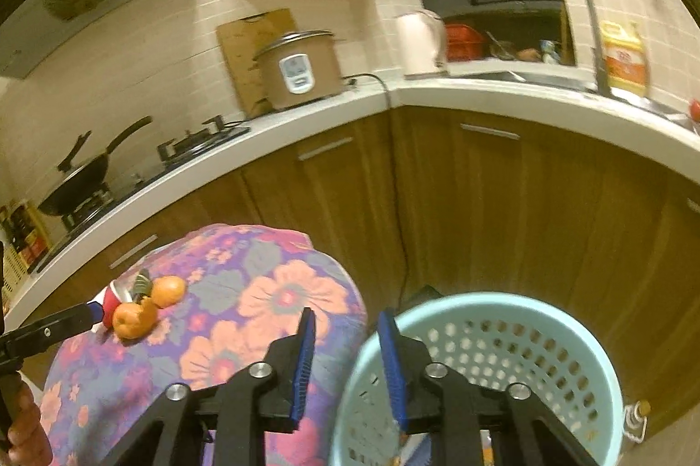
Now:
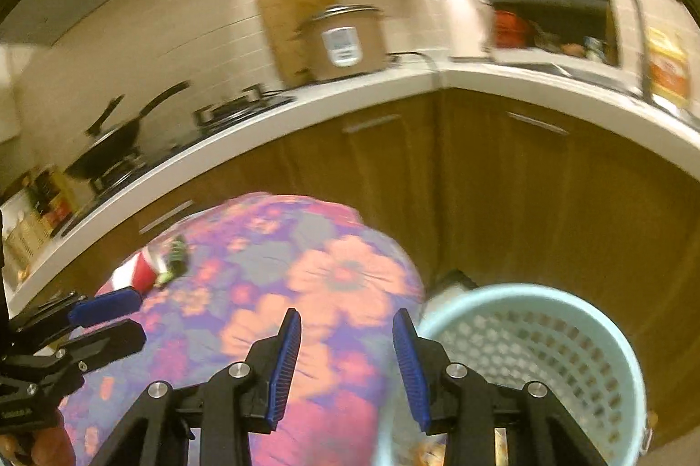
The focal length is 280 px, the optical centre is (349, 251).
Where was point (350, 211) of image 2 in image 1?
[302, 236]
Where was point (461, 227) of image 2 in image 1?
[426, 243]
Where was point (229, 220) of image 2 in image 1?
[189, 253]
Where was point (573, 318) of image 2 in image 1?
[534, 321]
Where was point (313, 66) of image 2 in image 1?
[270, 95]
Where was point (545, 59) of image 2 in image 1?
[500, 67]
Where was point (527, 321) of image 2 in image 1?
[486, 329]
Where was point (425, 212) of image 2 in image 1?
[388, 232]
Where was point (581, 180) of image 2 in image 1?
[539, 182]
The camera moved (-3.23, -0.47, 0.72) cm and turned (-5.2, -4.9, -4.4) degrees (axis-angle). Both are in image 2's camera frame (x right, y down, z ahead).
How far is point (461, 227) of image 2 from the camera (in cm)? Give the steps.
In image 1: (426, 243)
Lens distortion: small
Without the rotation = (426, 243) rotated by (5.2, 4.9, 4.4) degrees = (454, 224)
Parallax in x = 454 - 461 = -7 px, too small to triangulate
Depth by eye: about 88.2 cm
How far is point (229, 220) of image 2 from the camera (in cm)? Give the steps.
In image 1: (189, 253)
Lens distortion: too large to triangulate
Depth by eye: about 41.6 cm
